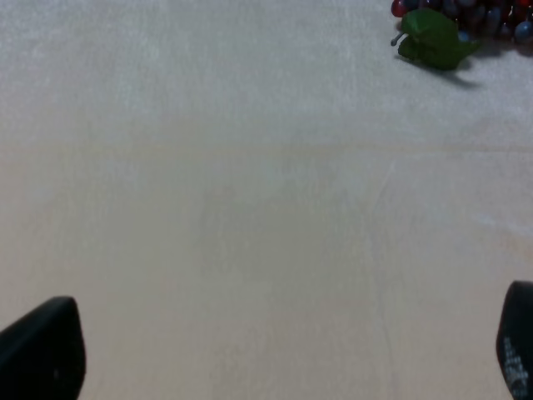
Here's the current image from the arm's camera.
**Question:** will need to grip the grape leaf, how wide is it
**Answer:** Roughly 65 millimetres

